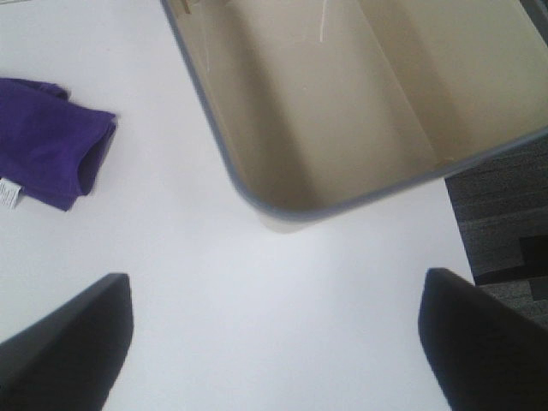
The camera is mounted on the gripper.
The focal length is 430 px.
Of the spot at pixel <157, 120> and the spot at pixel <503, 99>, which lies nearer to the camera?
The spot at pixel <503, 99>.
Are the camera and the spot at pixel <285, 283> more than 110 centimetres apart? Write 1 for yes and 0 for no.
0
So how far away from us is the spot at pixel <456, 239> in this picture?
Roughly 46.5 centimetres.
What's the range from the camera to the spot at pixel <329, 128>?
Roughly 49.6 centimetres.
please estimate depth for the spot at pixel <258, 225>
Roughly 45.7 centimetres.
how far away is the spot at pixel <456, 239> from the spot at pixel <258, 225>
Roughly 21.5 centimetres.
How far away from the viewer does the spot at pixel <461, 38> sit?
Roughly 42.4 centimetres.
